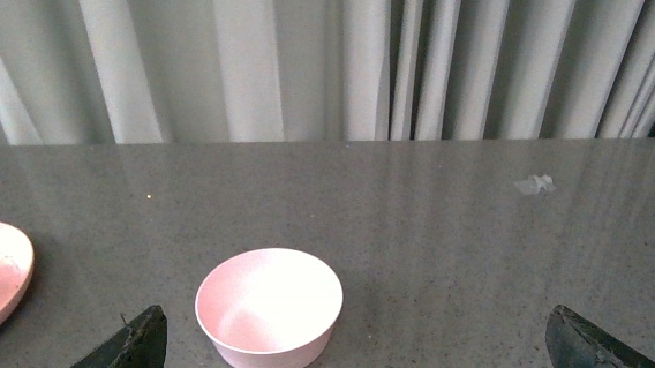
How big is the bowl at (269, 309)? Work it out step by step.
Physical size ≈ 12.1 cm
Opposite edges: (215, 348), (330, 267)
Size in pixels = sqrt((330 - 215)^2 + (348 - 267)^2) = 141 px
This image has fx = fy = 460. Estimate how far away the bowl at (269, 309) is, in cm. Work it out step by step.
Distance = focal length * physical size / size in pixels = 460 * 12.1 / 141 = 39.5 cm
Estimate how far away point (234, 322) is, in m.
0.41
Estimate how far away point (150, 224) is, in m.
0.55
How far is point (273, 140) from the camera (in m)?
0.74
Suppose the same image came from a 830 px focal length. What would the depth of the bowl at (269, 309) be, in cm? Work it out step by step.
Distance = focal length * physical size / size in pixels = 830 * 12.1 / 141 = 71.2 cm
